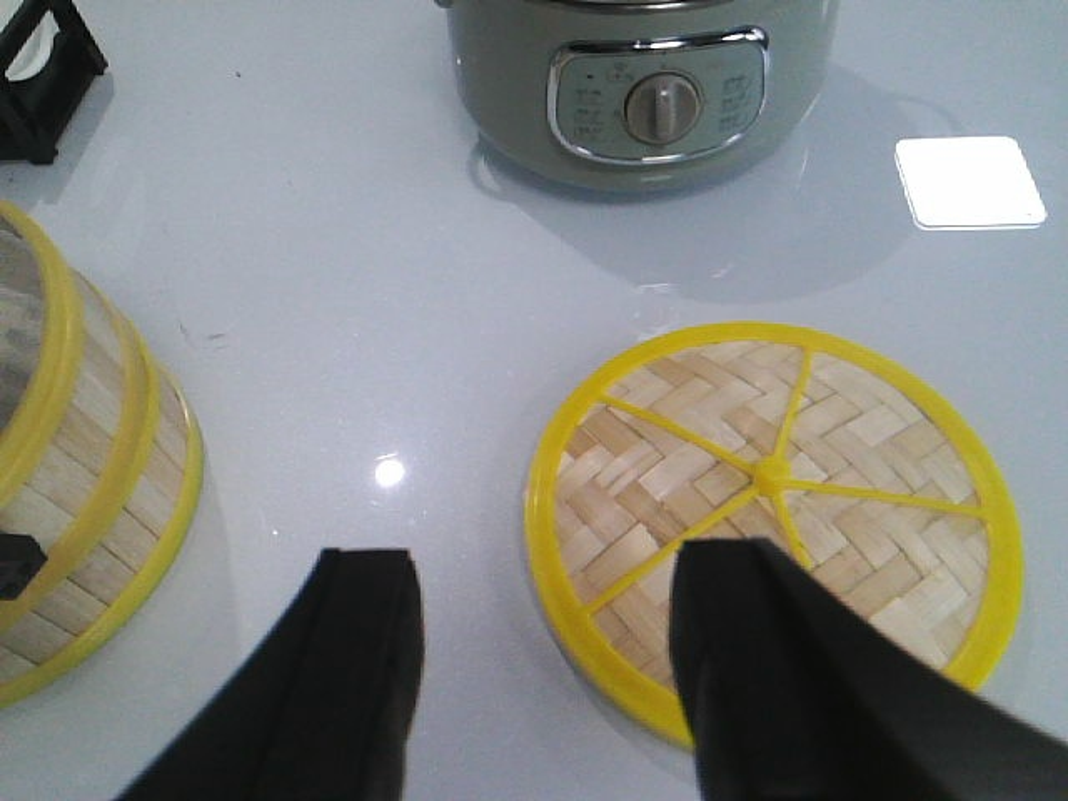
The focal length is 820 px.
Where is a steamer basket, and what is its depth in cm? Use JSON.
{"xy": [102, 454], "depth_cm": 35.1}
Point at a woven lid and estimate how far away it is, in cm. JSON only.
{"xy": [788, 434], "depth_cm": 38.3}
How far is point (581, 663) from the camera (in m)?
0.349
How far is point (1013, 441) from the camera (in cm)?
41.4
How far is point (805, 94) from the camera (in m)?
0.495
